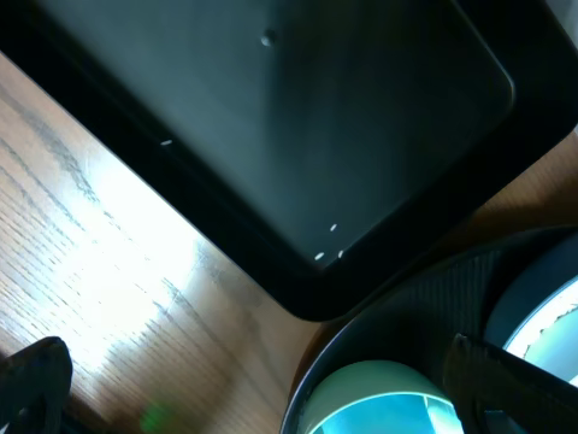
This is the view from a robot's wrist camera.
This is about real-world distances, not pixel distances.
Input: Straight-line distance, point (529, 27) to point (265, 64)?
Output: About 133 mm.
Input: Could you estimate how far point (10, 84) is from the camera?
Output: About 210 mm.
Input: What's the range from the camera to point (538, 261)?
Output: About 237 mm.
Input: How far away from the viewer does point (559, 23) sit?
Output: About 188 mm.
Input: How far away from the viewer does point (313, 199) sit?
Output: About 245 mm.
